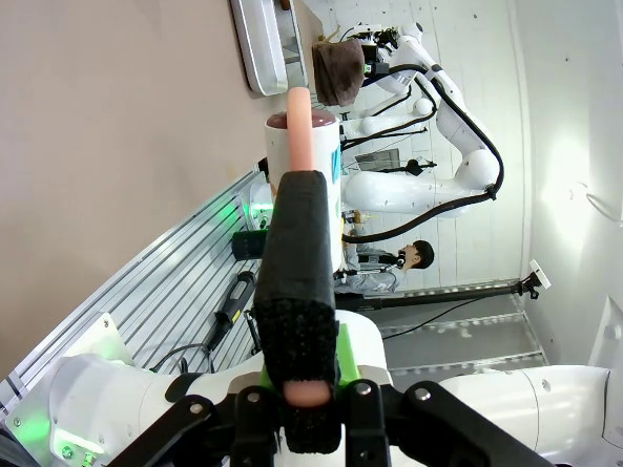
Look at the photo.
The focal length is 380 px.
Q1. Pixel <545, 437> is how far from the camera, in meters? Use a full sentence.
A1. The distance between the lens and pixel <545, 437> is 0.261 m.

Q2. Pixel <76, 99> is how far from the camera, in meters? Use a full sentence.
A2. The distance between the lens and pixel <76, 99> is 0.308 m.

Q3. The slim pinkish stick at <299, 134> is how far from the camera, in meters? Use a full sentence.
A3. The distance between the lens and the slim pinkish stick at <299, 134> is 0.165 m.

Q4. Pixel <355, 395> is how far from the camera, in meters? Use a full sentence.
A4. The distance between the lens and pixel <355, 395> is 0.103 m.

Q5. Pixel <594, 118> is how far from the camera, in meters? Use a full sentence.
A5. The distance between the lens and pixel <594, 118> is 2.196 m.

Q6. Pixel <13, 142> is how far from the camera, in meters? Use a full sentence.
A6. The distance between the lens and pixel <13, 142> is 0.234 m.

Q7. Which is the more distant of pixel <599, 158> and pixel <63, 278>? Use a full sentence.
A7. Of pixel <599, 158> and pixel <63, 278>, the more distant from the viewpoint is pixel <599, 158>.

